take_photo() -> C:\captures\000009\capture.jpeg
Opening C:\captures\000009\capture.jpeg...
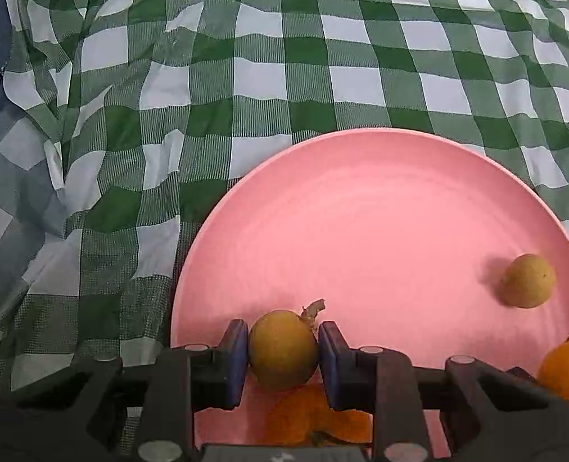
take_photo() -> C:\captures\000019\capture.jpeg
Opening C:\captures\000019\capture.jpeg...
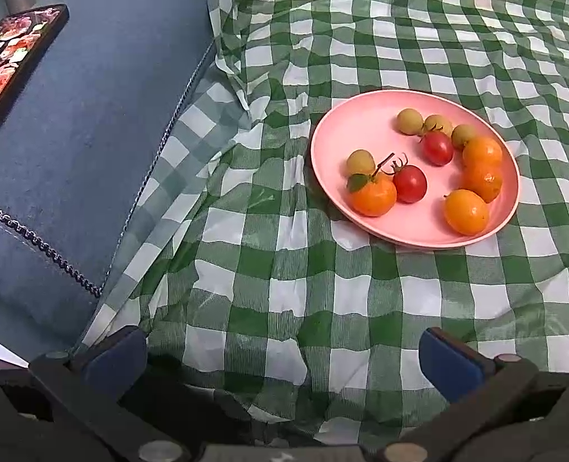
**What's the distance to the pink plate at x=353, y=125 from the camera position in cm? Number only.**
40.8

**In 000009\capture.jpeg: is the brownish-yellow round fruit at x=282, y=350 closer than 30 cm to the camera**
yes

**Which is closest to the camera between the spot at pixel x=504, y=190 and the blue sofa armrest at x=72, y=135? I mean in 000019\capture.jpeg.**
blue sofa armrest at x=72, y=135

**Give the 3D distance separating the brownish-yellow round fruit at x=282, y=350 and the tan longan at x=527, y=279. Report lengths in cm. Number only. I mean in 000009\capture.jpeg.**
12.3

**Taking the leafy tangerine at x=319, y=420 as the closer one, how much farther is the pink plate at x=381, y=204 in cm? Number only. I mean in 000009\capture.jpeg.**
7.3

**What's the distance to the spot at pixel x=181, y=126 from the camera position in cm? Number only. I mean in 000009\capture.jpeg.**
22.5

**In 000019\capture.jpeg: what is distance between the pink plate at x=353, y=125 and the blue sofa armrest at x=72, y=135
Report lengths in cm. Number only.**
26.6

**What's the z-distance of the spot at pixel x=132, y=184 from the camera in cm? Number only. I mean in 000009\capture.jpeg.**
20.3

